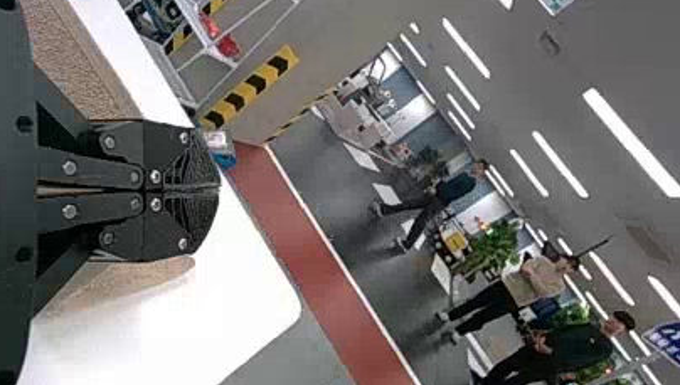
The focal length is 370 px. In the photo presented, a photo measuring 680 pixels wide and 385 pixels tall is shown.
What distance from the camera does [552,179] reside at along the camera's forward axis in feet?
21.735

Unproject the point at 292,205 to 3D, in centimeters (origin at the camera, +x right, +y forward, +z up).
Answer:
(-39.6, 301.8, -11.0)

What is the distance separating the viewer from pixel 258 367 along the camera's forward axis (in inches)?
62.83

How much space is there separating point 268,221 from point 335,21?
53.52 inches

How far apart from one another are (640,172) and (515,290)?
72.28 inches

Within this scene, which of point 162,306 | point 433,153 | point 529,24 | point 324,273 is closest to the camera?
point 162,306

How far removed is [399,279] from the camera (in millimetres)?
4431

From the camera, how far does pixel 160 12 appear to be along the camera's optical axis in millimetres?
2564

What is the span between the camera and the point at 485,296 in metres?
4.650

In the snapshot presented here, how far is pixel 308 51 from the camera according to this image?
2.340 m

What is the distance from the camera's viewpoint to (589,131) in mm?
4091

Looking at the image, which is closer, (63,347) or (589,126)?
(63,347)

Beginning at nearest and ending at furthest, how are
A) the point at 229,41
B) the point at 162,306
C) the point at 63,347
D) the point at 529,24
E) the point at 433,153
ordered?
the point at 63,347
the point at 162,306
the point at 229,41
the point at 529,24
the point at 433,153

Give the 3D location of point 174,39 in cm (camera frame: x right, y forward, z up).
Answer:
(-114.3, 249.3, 105.6)

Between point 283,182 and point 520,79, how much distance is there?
370.5 cm

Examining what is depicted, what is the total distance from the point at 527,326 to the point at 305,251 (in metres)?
11.701

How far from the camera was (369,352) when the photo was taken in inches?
101.70

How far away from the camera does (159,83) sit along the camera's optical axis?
61.0 centimetres

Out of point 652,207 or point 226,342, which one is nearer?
point 226,342

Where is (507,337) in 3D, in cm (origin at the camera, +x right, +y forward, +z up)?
(412.2, 896.7, -356.8)

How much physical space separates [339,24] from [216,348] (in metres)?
2.257

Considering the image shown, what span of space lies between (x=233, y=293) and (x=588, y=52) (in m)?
3.733

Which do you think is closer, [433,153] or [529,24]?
[529,24]
